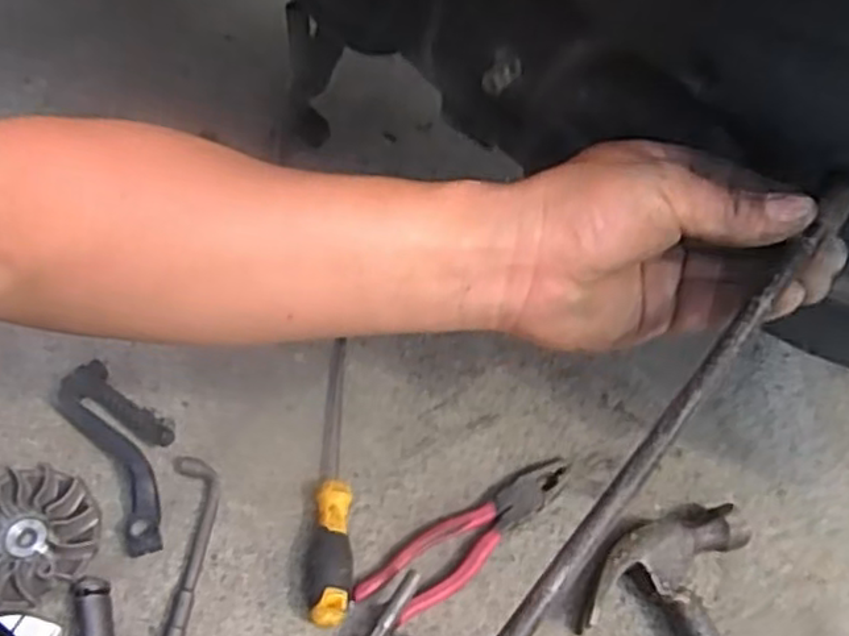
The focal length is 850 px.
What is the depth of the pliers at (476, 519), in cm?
61.9
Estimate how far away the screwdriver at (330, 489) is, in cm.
63.5
